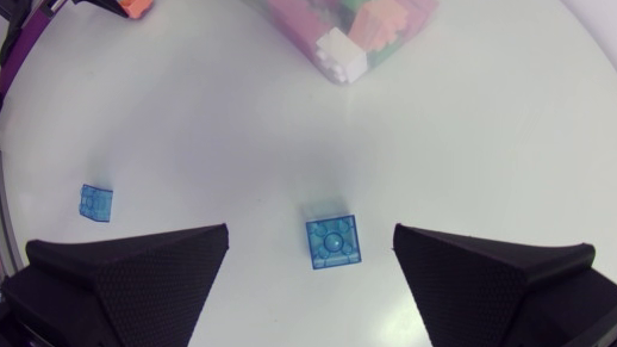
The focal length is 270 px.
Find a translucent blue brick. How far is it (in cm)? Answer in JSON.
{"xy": [331, 234], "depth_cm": 16.8}
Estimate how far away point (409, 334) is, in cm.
16.9
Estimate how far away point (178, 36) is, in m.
0.237
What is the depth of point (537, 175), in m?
0.182
